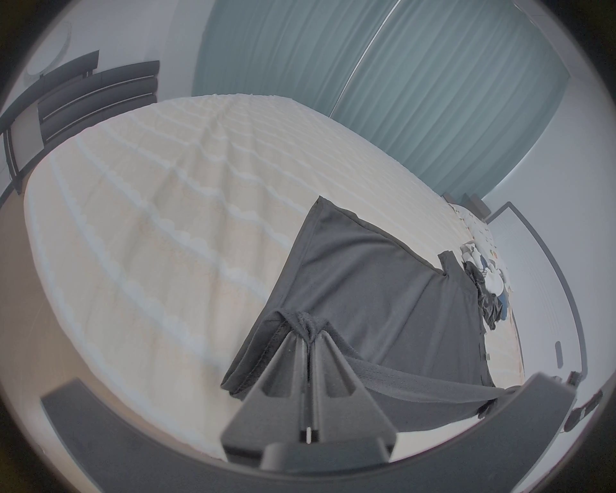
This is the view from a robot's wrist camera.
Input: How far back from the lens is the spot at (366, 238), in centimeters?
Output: Around 27 centimeters.
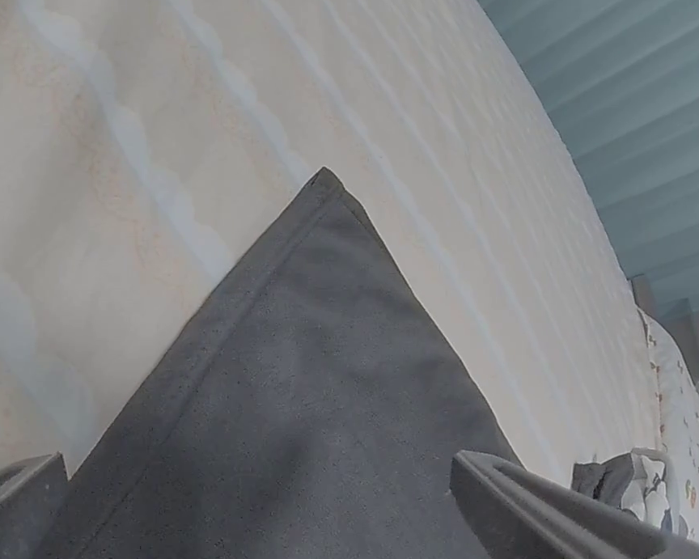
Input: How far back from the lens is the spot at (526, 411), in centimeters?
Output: Around 34 centimeters.
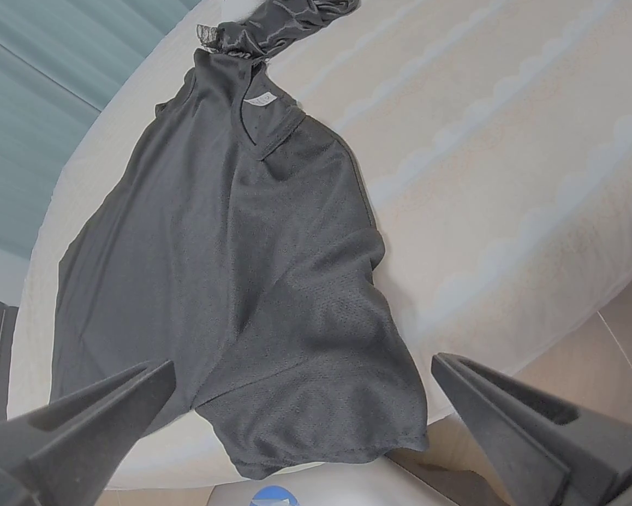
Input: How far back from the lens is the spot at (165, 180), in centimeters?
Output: Around 33 centimeters.
